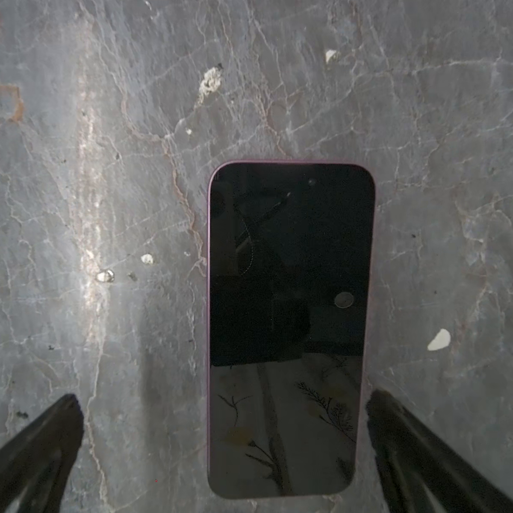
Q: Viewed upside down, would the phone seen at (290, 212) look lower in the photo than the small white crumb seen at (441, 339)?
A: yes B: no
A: A
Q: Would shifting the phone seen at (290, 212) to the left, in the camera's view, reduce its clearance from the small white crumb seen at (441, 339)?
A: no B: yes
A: A
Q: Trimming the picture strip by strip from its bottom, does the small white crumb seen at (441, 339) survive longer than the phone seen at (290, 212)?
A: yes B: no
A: B
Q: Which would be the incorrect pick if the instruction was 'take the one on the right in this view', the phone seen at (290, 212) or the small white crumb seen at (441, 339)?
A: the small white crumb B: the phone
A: B
